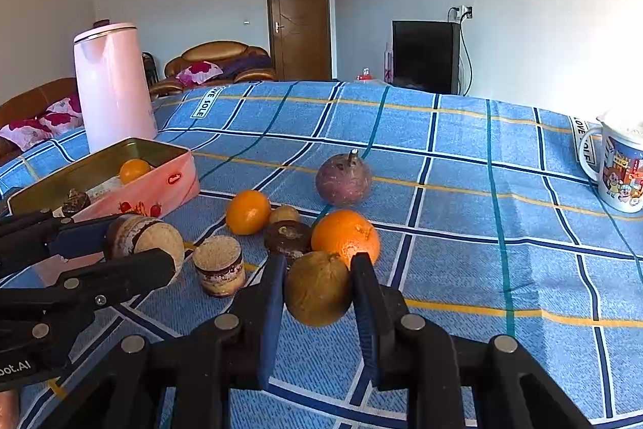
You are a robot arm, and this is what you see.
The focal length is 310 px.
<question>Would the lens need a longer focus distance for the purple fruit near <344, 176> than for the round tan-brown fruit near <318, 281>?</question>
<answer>yes</answer>
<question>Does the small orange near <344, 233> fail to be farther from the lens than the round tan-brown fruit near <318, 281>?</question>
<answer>no</answer>
